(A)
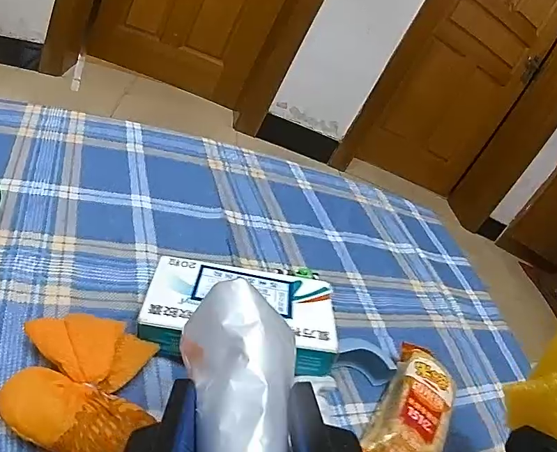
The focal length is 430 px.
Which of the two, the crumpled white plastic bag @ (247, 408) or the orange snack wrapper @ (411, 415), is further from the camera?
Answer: The orange snack wrapper, it's more distant.
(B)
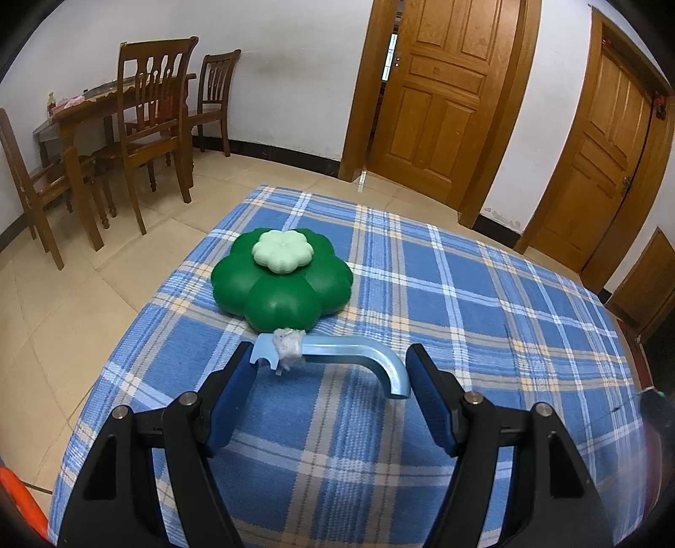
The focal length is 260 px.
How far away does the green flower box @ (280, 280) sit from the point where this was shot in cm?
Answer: The green flower box @ (280, 280) sits about 15.3 cm away.
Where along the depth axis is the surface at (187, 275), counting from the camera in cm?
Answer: Close to 17.7 cm.
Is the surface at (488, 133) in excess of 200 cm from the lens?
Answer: No.
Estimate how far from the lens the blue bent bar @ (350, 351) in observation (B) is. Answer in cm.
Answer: That's 10.7 cm.
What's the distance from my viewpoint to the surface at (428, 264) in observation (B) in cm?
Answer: Roughly 23.4 cm from the viewpoint.
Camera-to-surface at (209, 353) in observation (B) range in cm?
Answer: It's about 13.8 cm away.
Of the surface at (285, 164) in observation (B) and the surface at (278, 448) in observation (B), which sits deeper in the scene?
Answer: The surface at (285, 164) in observation (B) is farther.
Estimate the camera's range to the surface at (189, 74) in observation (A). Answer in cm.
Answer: Its depth is about 187.6 cm.
